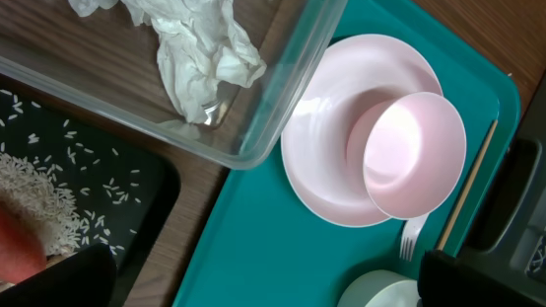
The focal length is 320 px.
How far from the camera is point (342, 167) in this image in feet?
1.068

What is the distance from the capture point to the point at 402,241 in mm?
368

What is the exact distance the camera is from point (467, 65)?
0.359 meters

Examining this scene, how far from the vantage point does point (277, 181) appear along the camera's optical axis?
12.22 inches

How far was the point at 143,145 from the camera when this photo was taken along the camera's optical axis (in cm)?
26.6

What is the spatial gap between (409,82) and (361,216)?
0.148m

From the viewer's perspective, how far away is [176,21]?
239 millimetres

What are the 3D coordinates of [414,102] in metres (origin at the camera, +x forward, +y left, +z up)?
(0.321, -0.142, 0.051)

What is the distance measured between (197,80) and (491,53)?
345 millimetres

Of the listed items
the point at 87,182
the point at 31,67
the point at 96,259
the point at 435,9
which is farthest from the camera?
the point at 435,9

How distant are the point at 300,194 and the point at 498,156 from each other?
260mm

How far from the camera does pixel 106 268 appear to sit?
9.1 centimetres

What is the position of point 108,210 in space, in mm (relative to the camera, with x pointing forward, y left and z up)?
(260, 134, -47)

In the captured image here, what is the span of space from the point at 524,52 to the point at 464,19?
0.108 meters

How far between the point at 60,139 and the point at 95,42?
0.078 meters

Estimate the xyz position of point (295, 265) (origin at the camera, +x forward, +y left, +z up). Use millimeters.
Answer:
(334, -23, -115)

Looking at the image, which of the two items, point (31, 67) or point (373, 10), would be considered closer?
point (31, 67)

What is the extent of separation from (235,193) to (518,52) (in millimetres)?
384

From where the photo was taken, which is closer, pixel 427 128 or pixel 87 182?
pixel 87 182

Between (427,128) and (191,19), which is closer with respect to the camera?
(191,19)

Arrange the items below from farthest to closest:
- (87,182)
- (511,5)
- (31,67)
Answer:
(511,5) > (87,182) > (31,67)

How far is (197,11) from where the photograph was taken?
0.246 m

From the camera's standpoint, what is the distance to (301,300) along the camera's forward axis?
34.4cm
